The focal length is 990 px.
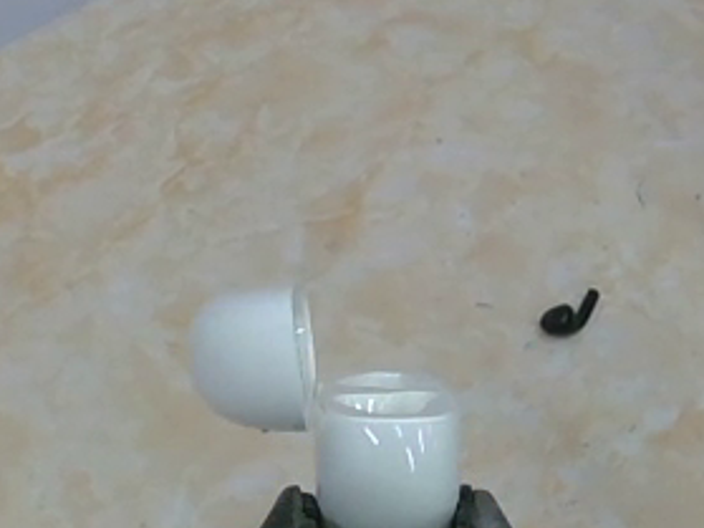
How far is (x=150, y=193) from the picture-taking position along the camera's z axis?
1.730 feet

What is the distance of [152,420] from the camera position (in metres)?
0.44

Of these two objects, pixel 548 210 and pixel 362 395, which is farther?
pixel 548 210

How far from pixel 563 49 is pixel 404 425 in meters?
0.47

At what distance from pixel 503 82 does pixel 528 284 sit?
14.2cm

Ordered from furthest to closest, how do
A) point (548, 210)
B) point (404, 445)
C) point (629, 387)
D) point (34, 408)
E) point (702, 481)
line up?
point (548, 210) → point (34, 408) → point (629, 387) → point (702, 481) → point (404, 445)

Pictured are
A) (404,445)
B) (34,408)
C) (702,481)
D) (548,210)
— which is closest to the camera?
(404,445)

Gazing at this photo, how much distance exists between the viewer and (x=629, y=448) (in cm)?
40.0

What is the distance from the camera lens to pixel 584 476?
0.40 metres

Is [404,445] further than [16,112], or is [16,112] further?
[16,112]

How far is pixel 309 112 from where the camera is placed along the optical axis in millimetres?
553

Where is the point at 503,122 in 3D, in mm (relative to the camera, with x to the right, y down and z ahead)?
(80, -73, 532)

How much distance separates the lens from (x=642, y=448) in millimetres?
400

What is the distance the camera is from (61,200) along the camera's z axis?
532mm

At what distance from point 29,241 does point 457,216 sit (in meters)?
0.22

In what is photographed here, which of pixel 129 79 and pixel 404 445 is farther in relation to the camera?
pixel 129 79

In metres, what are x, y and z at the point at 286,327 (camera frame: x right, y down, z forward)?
(-0.008, 0.008, 0.130)

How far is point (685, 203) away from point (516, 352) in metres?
0.12

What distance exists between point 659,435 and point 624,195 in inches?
5.36

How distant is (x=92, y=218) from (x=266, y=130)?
104 millimetres

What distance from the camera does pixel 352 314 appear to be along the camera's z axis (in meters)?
0.46

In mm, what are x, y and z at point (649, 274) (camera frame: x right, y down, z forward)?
(139, 5, 457)

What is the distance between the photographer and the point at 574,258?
468 millimetres
